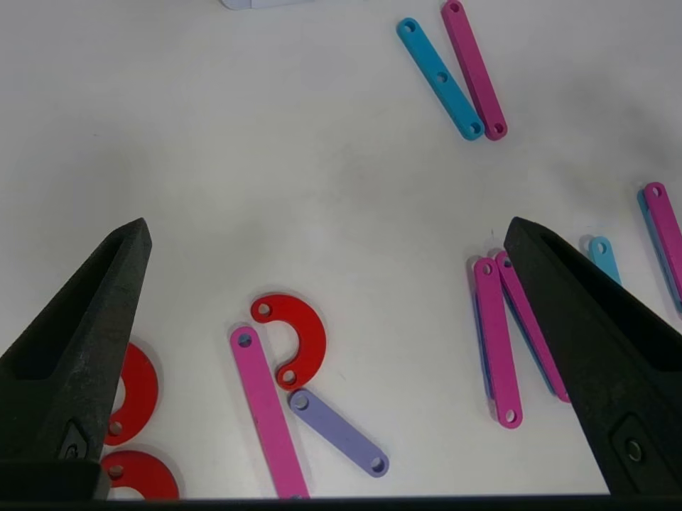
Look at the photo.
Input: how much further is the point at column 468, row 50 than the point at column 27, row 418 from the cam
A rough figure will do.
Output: Roughly 34 centimeters
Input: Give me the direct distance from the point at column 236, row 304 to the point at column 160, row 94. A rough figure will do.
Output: Roughly 17 centimeters
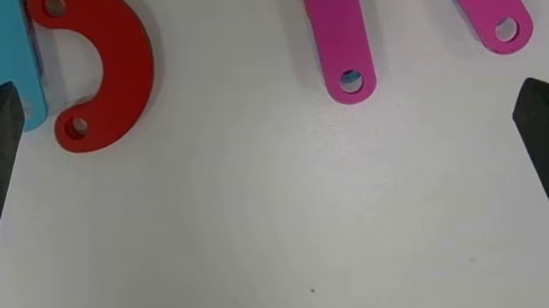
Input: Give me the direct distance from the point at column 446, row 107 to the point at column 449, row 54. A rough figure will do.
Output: Roughly 2 centimeters
